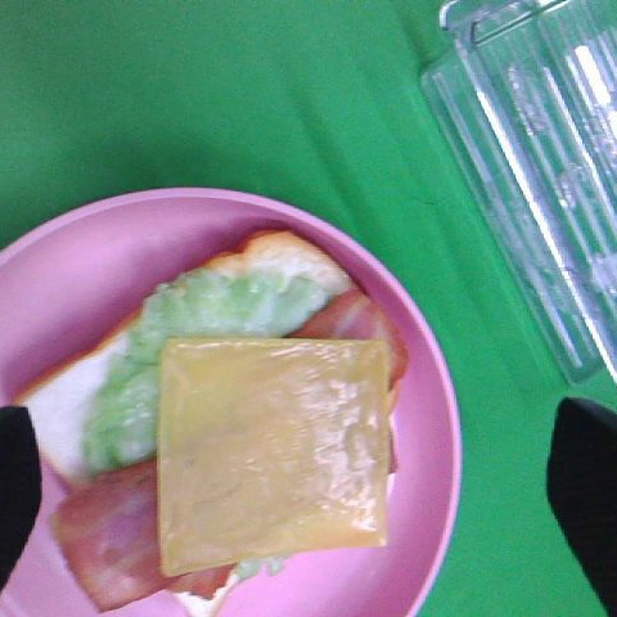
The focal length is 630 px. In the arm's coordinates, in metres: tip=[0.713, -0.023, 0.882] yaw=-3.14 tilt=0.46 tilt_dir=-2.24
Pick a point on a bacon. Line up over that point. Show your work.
Bacon: pixel (104, 526)
Spot straight below the gripper: (192, 360)
Gap right in the picture ≈ -0.030 m
Gap up in the picture ≈ -0.057 m
Picture right, in the arm's axes = (cos(yaw), sin(yaw)) = (cos(-3.14), sin(-3.14)) = (-1.000, -0.002)
Picture up, in the arm's axes = (-sin(yaw), cos(yaw)) = (0.002, -1.000)
Move = gap right × picture right + gap up × picture up = -0.030 × (-1.000, -0.002) + (-0.057) × (0.002, -1.000) = (0.030, 0.057) m
Goal = tip + move = (0.713, -0.023) + (0.030, 0.057) = (0.743, 0.034) m
Length of the move = √(0.030² + 0.057²) = 0.064 m
Lined up already (within 0.02 m)? 0.064 ≥ 0.02, so no
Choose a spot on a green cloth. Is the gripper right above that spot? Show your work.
Green cloth: pixel (32, 109)
Spot straight below the gripper: (192, 360)
Gap right in the picture ≈ -0.058 m
Gap up in the picture ≈ 0.094 m
Picture right, in the arm's axes = (cos(yaw), sin(yaw)) = (cos(-3.14), sin(-3.14)) = (-1.000, -0.002)
Picture up, in the arm's axes = (-sin(yaw), cos(yaw)) = (0.002, -1.000)
Move = gap right × picture right + gap up × picture up = -0.058 × (-1.000, -0.002) + 0.094 × (0.002, -1.000) = (0.058, -0.094) m
Goal = tip + move = (0.713, -0.023) + (0.058, -0.094) = (0.771, -0.117) m
Length of the move = √(0.058² + (-0.094)²) = 0.110 m
Lined up (within 0.02 m)? 0.110 ≥ 0.02, so no
